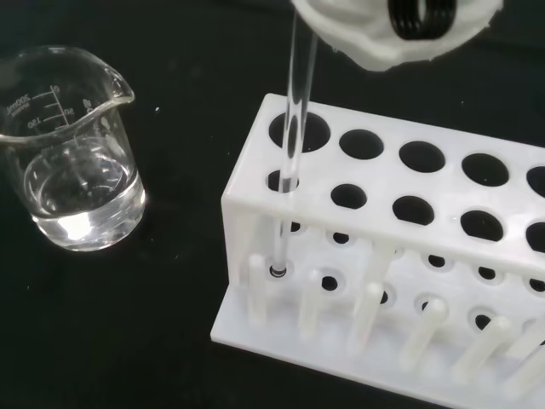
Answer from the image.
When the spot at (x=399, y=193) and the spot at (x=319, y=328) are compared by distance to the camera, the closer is the spot at (x=399, y=193).
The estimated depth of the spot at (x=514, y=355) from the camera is 10 inches.
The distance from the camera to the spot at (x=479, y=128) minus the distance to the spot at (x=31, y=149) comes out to 6 inches.
